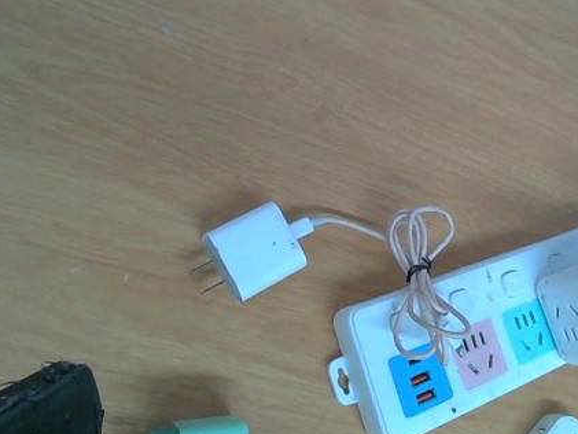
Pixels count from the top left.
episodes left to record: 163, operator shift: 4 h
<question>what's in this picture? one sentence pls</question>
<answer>A white two-prong adapter with a cable lies on a wood-grain surface next to a white strip with colored socket panels.</answer>
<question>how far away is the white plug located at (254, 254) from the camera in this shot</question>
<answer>29.3 centimeters.</answer>
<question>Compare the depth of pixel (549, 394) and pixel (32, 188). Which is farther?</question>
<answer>Pixel (549, 394).</answer>
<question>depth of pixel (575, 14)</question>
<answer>45.2 centimeters.</answer>
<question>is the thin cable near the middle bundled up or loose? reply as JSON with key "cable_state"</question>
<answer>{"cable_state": "bundled"}</answer>
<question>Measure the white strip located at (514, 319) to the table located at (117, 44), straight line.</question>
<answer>29.5 centimeters.</answer>
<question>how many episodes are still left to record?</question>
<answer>163 episodes</answer>
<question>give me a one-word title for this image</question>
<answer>Charging</answer>
